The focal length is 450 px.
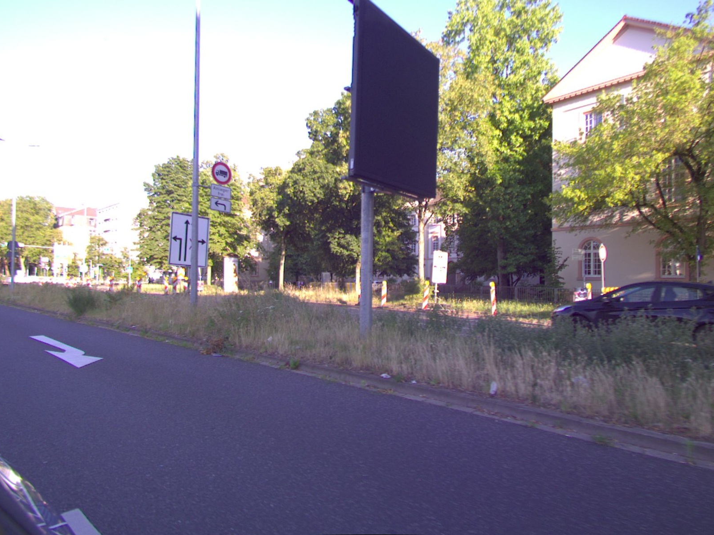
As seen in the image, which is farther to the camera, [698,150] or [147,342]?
[698,150]

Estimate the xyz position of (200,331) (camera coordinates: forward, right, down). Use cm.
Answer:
(955, -330, 130)

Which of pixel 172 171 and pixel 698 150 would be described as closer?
pixel 698 150

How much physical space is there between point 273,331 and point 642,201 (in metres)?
18.4

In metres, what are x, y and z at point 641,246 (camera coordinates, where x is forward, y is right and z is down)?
(23.30, 15.26, -1.08)

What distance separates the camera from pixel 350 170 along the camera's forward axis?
684cm

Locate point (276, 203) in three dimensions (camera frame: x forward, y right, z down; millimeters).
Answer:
(31454, -5634, -4392)

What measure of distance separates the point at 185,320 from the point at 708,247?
21.5 meters

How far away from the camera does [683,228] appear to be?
64.7 feet

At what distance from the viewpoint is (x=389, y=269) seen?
36979 mm

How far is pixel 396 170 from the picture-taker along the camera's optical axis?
24.3 ft

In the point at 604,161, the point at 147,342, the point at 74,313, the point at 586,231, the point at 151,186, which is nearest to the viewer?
the point at 147,342

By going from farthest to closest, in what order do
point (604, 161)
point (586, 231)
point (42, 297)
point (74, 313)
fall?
point (586, 231) > point (42, 297) > point (604, 161) > point (74, 313)

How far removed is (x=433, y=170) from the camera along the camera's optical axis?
8.44m

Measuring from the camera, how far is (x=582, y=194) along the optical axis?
17362 mm

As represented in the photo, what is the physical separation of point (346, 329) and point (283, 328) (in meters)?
1.23

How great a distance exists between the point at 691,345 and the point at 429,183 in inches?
185

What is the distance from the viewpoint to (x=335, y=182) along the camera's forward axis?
26.7m

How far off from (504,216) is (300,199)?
13953mm

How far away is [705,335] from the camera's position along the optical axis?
5.59m

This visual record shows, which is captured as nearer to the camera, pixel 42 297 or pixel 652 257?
pixel 42 297

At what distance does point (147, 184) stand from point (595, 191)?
5367cm

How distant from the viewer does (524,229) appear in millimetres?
34368
